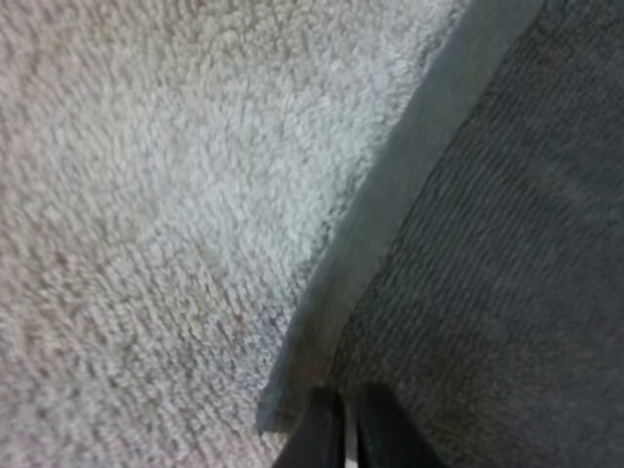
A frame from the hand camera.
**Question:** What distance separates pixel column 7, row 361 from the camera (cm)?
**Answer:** 11.5 cm

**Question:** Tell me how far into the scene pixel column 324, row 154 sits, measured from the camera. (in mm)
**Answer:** 123 mm

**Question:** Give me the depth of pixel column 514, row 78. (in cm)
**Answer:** 11.5 cm

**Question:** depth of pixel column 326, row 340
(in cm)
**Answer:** 11.1 cm

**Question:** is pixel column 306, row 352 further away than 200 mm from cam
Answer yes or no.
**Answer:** no

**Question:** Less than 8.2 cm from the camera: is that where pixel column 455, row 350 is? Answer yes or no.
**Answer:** no

